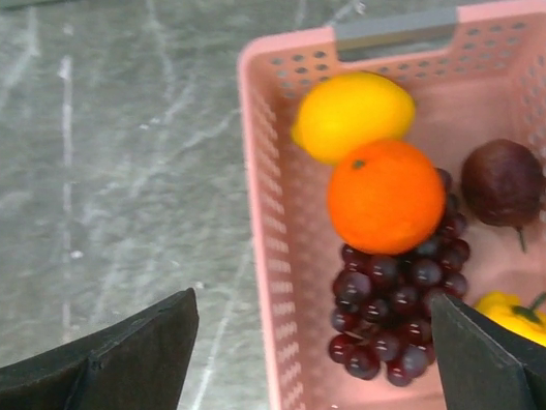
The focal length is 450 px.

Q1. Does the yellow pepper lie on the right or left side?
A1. right

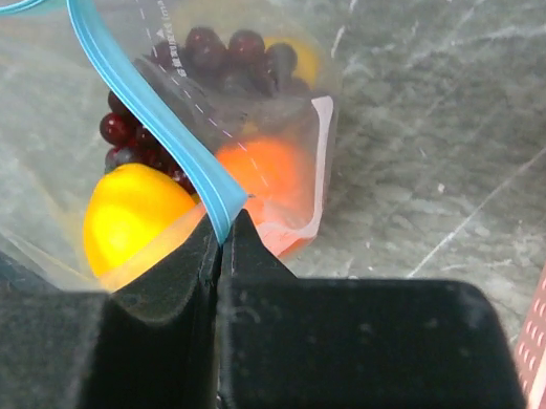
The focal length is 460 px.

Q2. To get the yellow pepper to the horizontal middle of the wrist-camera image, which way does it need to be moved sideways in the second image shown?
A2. right

